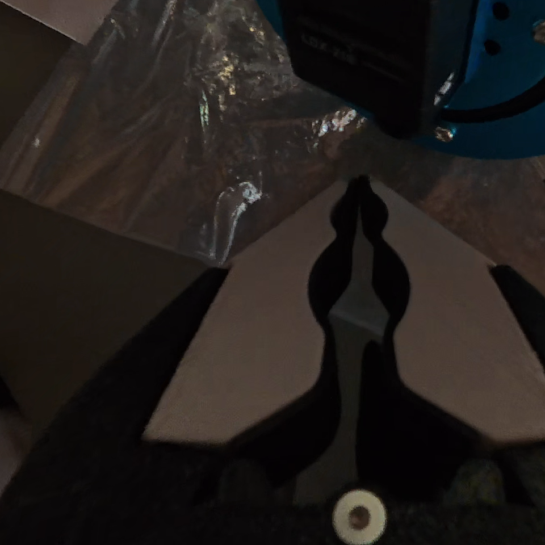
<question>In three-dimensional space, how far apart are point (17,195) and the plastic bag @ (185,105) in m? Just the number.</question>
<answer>0.085</answer>
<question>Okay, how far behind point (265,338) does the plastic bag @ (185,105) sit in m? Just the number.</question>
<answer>0.098</answer>
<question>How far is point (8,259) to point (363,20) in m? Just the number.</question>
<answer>0.181</answer>
